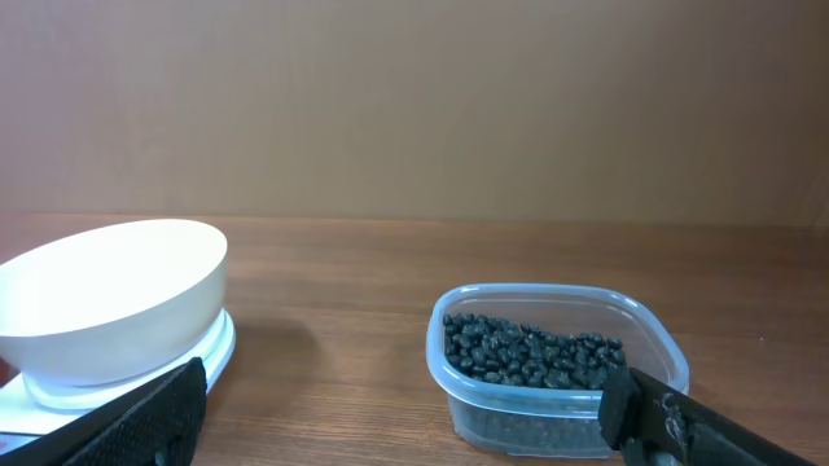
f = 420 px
Operator: pointing at the tub at 557,414: required horizontal and vertical move
Robot: Right by 8.2 cm, down by 11.9 cm.
Operator: Give the horizontal offset in the image from the fingertips to the bowl at 110,298.
Robot: Left by 27.2 cm.
Operator: I want to know how far the tub at 557,414 is from the camera.
Robot: Around 23.4 cm.
Operator: Teleop check — nudging the hand 60 cm forward, would it still be short of the bowl at 110,298? True or false?
Robot: False.
